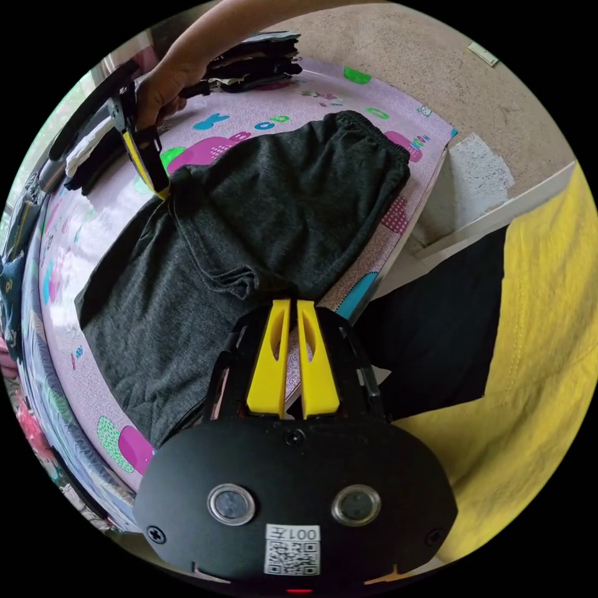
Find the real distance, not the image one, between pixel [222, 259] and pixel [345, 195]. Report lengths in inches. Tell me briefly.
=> They're about 8.7 inches apart.
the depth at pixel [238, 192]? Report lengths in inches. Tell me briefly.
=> Roughly 9.6 inches.
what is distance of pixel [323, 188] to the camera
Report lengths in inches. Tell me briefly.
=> About 10.1 inches.
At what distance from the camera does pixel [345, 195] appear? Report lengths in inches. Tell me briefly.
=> I'd say 10.1 inches.
